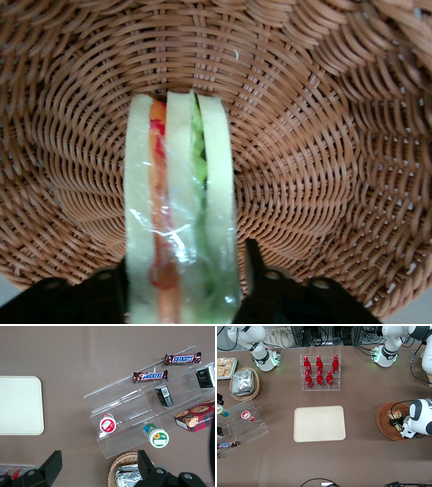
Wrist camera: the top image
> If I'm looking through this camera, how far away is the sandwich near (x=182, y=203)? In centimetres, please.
Around 11.9 centimetres.
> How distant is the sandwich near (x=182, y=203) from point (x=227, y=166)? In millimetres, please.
Best guess: 27 millimetres.
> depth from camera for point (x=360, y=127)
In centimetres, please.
Depth: 14.5 centimetres.
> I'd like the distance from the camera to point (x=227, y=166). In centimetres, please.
It's roughly 12.5 centimetres from the lens.
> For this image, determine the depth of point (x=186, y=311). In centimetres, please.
The depth is 11.3 centimetres.
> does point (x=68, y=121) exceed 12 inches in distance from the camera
No.
